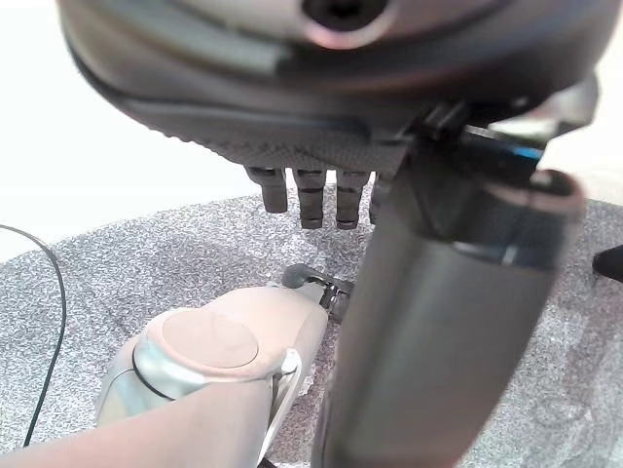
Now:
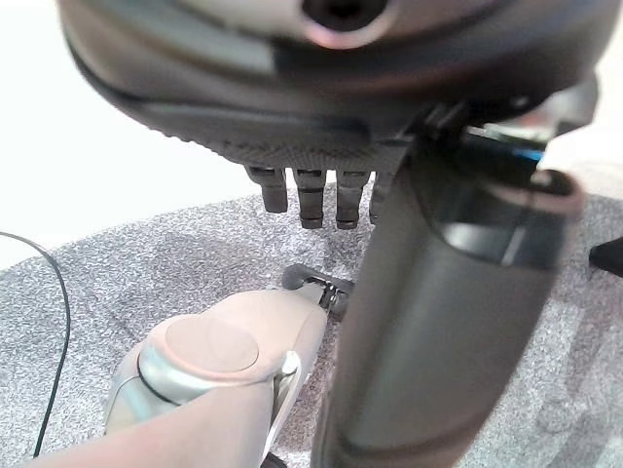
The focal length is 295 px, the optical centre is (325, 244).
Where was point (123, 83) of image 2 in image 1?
on the gripper
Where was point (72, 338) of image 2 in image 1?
[67, 334]
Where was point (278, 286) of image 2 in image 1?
[279, 284]
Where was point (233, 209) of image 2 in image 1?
[235, 207]
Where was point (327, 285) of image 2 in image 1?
[328, 285]
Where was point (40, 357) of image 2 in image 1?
[33, 353]
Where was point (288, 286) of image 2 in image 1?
[289, 285]
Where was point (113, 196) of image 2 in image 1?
[115, 191]
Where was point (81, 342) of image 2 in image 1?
[76, 339]
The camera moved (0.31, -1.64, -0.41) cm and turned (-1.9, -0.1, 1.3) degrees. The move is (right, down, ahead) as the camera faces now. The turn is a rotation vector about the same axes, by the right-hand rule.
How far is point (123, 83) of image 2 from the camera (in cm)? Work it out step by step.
In image 1: it moves with the camera, so can't triangulate
Depth ≈ 5.3 cm
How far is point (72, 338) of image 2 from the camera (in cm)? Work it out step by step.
In image 1: (67, 334)
Lens distortion: small
With the camera's turn undone = (67, 334) rotated by (1.9, 0.1, -1.3) degrees = (72, 329)
Parallax in y = 329 - 338 = -9 px, too small to triangulate
Depth ≈ 49.8 cm
